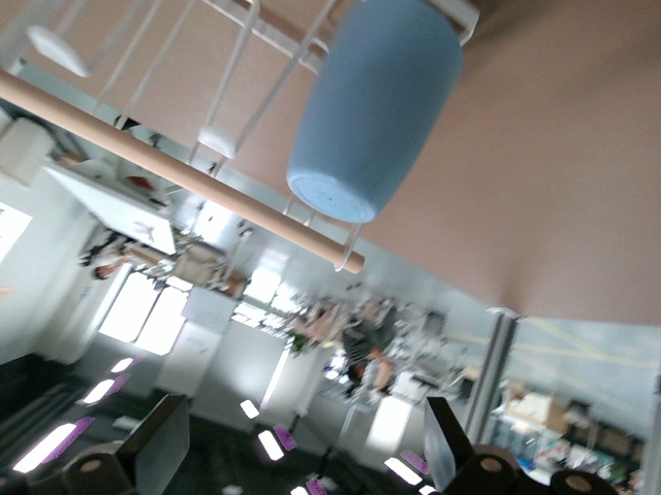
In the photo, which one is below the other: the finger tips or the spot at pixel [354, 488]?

the spot at pixel [354, 488]

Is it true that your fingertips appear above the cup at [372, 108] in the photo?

no

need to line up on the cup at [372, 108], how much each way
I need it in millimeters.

right by 32 millimetres, up by 137 millimetres

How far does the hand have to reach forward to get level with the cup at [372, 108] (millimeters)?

73 millimetres

